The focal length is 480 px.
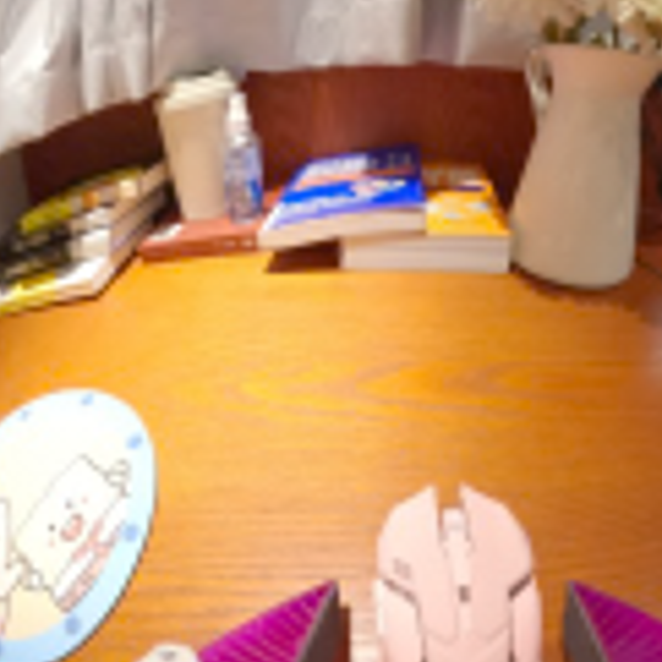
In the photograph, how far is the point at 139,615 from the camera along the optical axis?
19.4cm

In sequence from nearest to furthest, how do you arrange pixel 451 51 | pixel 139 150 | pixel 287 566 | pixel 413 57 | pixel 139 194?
1. pixel 287 566
2. pixel 413 57
3. pixel 451 51
4. pixel 139 194
5. pixel 139 150

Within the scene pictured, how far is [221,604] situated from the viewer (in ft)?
0.646

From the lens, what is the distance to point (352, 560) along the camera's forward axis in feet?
0.684

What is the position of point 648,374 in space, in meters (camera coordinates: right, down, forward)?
(0.223, 0.025, 0.286)

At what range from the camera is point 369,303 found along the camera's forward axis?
385mm

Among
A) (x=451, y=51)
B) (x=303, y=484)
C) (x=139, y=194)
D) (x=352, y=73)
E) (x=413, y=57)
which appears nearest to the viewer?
(x=303, y=484)

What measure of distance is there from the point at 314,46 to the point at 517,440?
470 millimetres

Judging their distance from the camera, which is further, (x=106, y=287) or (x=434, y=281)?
(x=106, y=287)

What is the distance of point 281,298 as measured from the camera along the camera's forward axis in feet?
1.328

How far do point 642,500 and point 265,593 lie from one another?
20.5cm

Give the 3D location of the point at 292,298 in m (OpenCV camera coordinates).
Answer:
(-0.033, -0.028, 0.403)

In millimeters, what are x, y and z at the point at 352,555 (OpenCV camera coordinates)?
(7, 106, 211)

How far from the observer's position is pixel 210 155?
468 millimetres

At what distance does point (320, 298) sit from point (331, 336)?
5.5 cm

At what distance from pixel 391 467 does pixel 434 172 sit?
0.385 meters

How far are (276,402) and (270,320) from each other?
0.095 metres

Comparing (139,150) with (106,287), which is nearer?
(106,287)

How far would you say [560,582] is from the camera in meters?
0.181

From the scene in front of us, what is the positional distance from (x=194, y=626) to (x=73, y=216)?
1.506ft

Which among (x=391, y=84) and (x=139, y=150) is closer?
(x=391, y=84)

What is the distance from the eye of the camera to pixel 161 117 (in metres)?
0.442

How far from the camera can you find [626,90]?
0.940 feet
